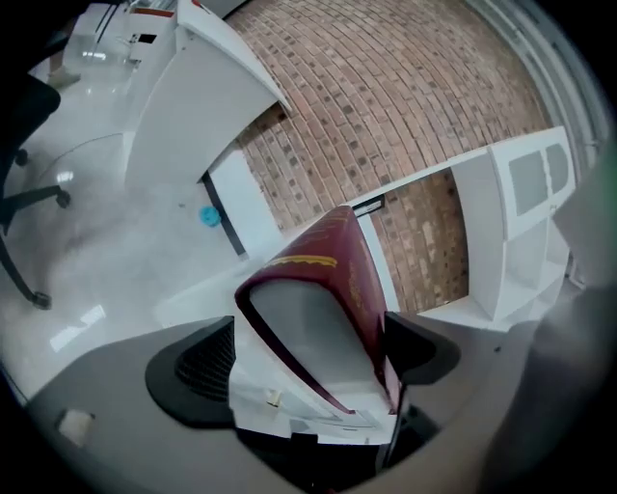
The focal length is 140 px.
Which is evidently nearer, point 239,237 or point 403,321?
point 403,321

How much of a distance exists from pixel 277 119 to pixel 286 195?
0.430 metres

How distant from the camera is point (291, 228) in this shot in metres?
0.815

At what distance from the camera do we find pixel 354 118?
0.543 m

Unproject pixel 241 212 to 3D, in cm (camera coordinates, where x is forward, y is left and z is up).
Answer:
(81.9, 41.9, 19.1)

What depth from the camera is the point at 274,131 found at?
660mm

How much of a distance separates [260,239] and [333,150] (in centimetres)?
62.2

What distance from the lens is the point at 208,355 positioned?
0.197ft

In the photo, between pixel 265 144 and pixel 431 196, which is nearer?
pixel 431 196

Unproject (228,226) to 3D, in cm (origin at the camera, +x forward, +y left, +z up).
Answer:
(85.2, 52.2, 11.7)

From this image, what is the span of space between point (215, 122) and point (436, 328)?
0.828 m

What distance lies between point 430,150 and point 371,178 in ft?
1.047

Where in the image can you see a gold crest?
[356, 287]

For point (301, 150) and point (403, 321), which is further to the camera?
point (301, 150)

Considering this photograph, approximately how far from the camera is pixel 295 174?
71.0 cm

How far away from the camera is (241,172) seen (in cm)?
76.2

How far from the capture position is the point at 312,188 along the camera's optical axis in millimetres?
711

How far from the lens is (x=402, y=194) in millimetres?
601
